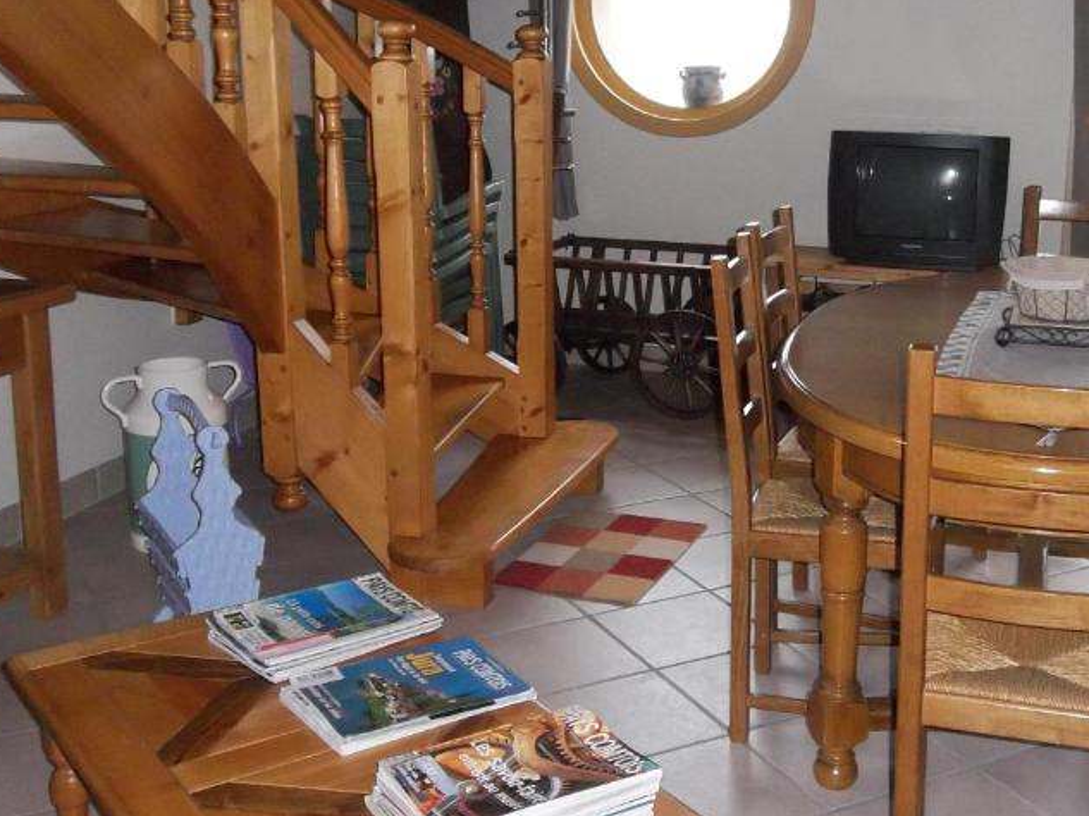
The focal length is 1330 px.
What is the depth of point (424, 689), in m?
1.72
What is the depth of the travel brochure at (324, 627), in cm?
188.7
